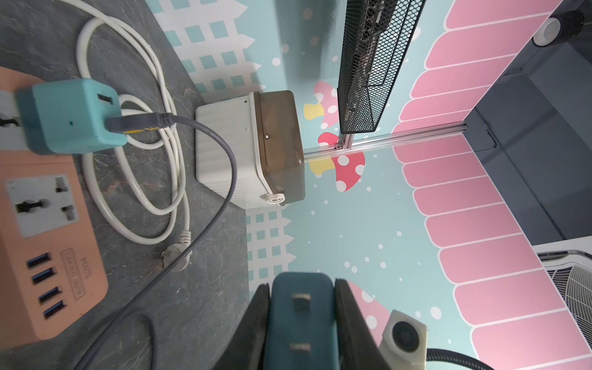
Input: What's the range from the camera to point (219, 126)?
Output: About 0.422 metres
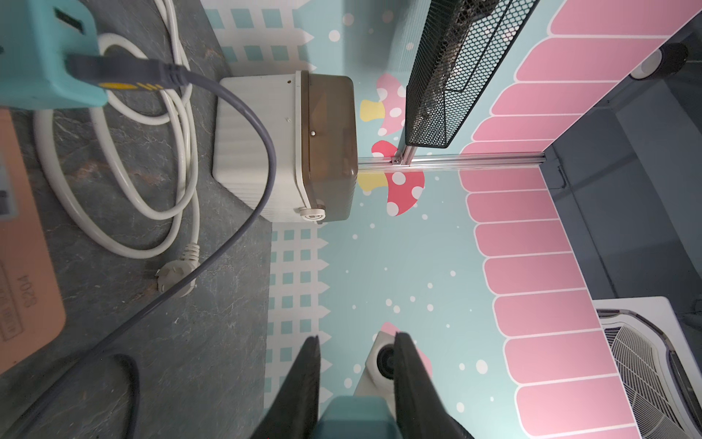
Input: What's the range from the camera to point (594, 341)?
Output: About 0.671 metres
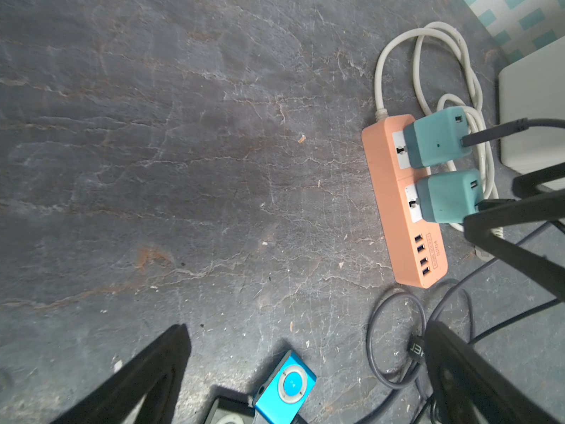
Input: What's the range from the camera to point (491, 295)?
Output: About 0.321 metres
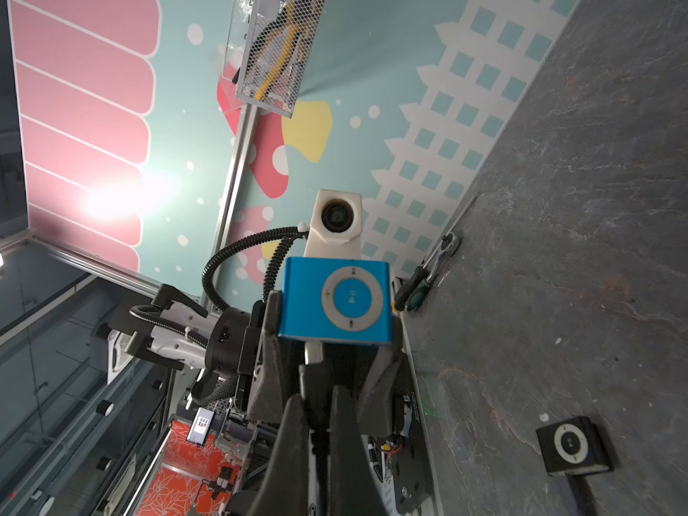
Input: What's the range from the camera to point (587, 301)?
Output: About 0.263 metres
